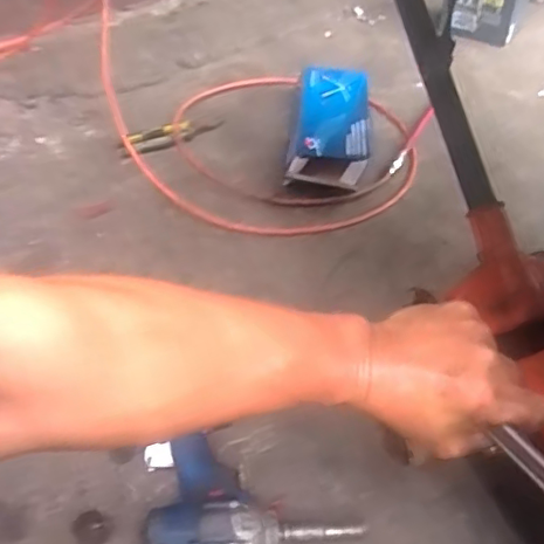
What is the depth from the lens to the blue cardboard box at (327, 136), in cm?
119.1
